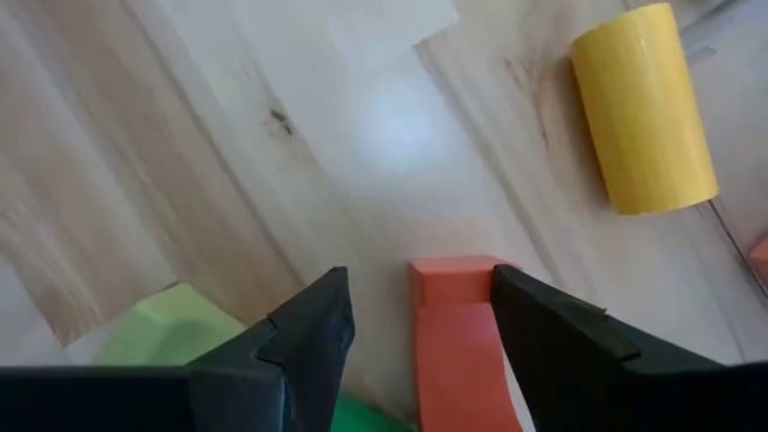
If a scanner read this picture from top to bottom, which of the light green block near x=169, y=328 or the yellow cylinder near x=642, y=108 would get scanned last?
The light green block.
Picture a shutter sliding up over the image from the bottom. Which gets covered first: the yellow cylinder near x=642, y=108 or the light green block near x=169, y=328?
The light green block.
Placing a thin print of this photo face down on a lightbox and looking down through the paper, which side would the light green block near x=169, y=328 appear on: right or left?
Right.
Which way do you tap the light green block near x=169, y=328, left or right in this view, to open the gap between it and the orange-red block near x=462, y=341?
Left.
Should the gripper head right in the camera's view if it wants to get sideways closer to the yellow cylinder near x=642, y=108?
Yes.
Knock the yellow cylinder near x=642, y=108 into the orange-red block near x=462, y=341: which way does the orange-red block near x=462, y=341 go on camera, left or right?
Left.
